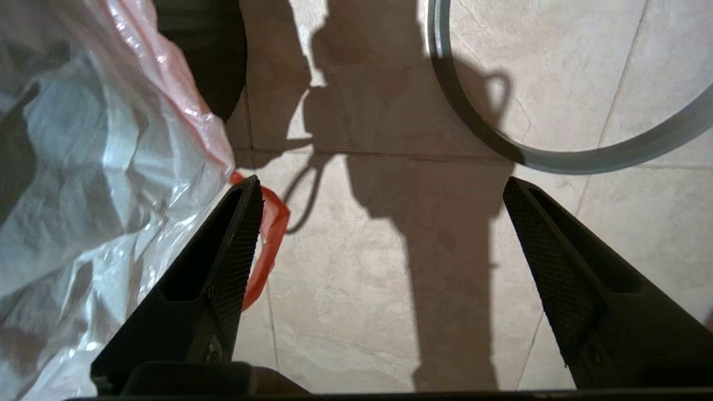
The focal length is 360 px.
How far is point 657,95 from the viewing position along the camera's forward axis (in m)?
0.287

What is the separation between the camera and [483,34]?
27.5 cm

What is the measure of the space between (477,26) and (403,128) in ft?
0.314

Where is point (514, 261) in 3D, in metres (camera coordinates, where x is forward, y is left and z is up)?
(0.369, -0.162, -0.063)

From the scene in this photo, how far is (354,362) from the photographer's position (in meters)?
0.445

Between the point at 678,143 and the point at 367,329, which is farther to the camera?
the point at 367,329

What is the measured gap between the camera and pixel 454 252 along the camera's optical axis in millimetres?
368

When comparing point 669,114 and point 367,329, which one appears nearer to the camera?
point 669,114

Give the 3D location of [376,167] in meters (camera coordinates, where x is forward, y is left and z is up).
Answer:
(0.331, -0.018, 0.030)

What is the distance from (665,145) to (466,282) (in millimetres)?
214

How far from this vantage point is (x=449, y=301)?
39.6 cm

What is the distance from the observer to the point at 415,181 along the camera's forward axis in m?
0.335

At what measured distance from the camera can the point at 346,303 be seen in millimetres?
404

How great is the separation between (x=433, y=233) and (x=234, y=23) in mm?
254

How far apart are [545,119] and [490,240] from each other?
12.4 cm

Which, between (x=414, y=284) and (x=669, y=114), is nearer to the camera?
(x=669, y=114)

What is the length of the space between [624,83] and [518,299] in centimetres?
22.9

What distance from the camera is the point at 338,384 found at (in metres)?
0.466

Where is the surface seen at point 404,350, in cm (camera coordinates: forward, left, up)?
(43.2, -5.8, -18.1)

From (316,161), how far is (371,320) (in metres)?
0.199

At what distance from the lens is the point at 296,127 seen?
0.320 m
